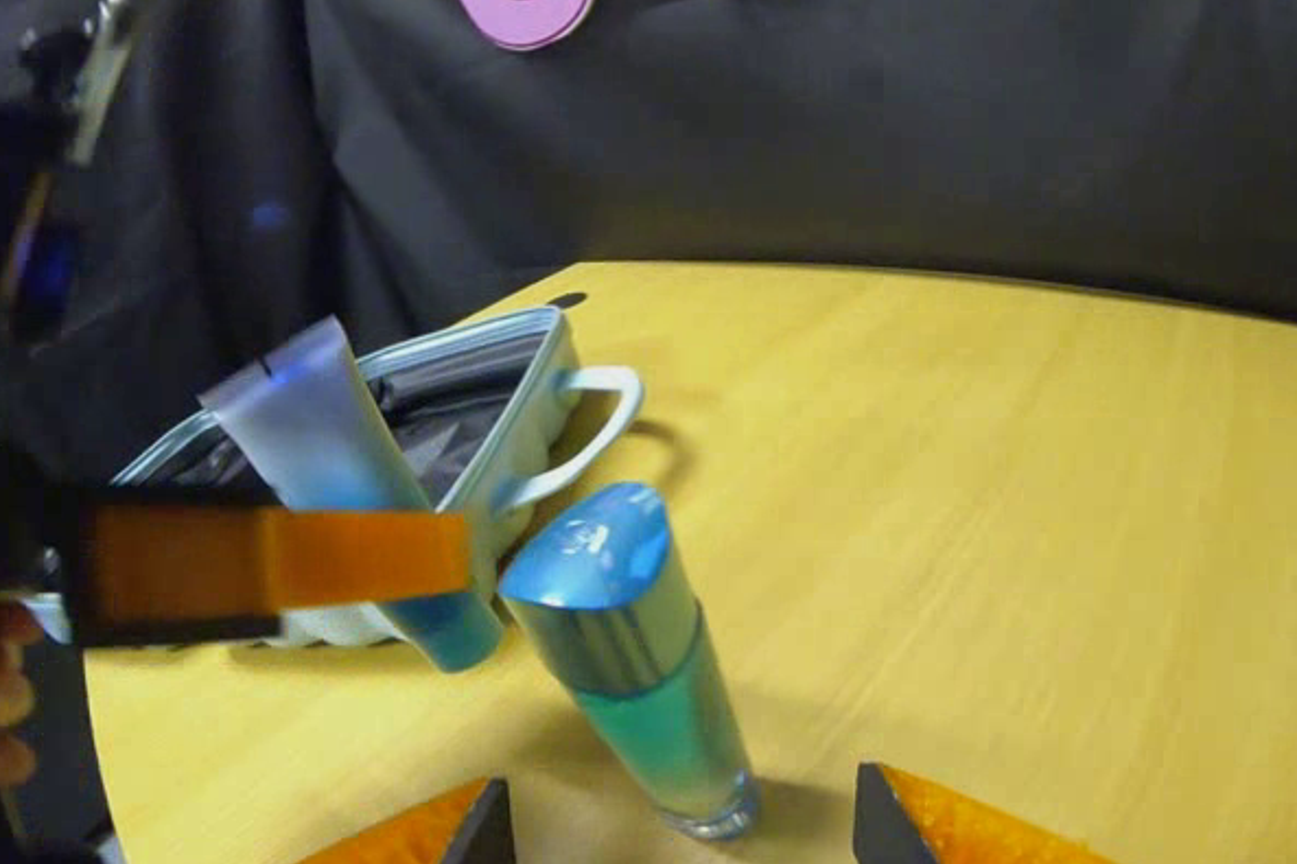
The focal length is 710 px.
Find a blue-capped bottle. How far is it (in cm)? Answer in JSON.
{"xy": [600, 593], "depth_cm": 13.8}
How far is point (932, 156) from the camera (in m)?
0.516
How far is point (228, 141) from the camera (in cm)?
87.0
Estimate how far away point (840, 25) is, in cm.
46.9
